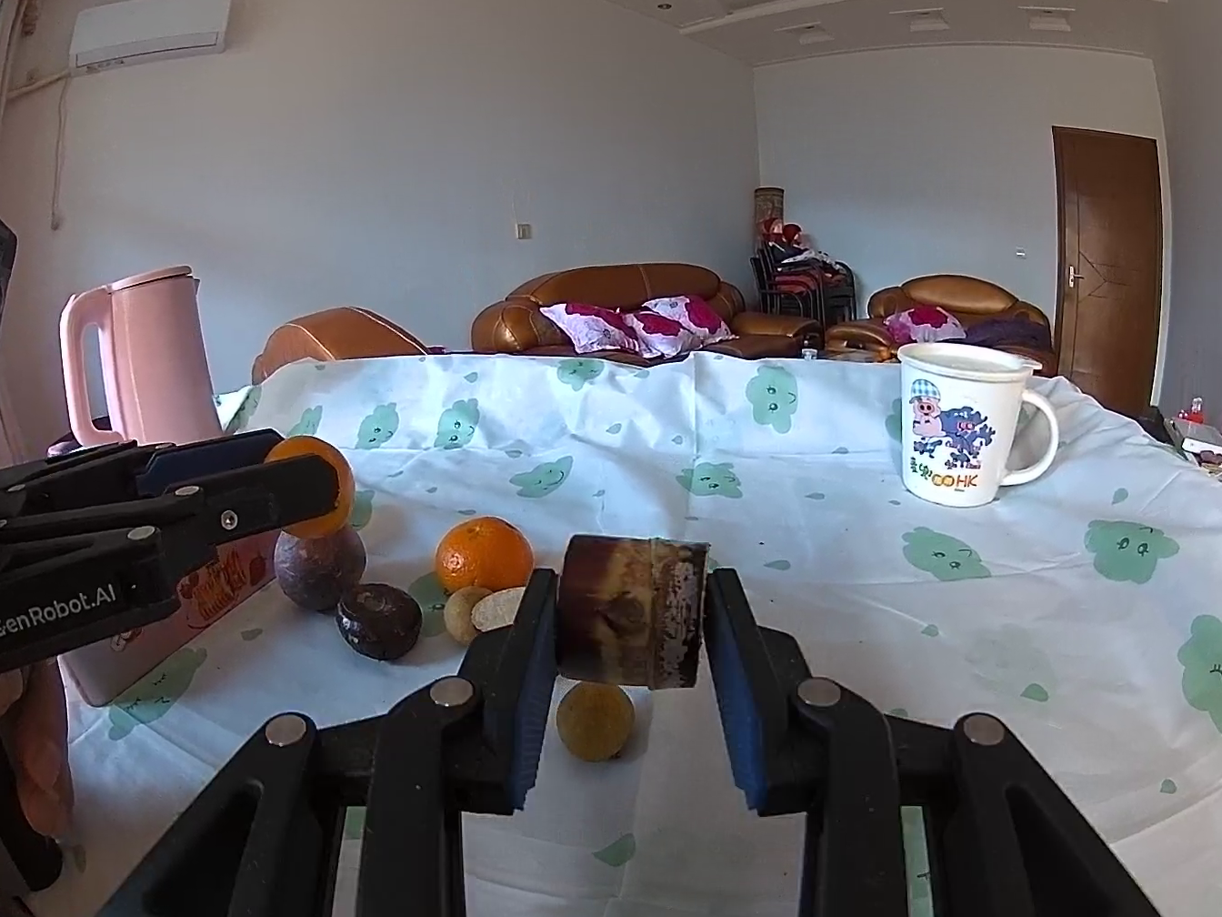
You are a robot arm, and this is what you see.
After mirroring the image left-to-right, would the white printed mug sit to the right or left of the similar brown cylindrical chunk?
left

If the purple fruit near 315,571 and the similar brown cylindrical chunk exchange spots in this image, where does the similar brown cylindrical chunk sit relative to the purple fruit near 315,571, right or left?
left

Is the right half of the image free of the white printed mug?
no

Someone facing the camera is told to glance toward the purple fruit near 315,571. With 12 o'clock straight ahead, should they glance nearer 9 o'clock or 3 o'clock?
3 o'clock

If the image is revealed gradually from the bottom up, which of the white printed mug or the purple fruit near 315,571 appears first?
the purple fruit

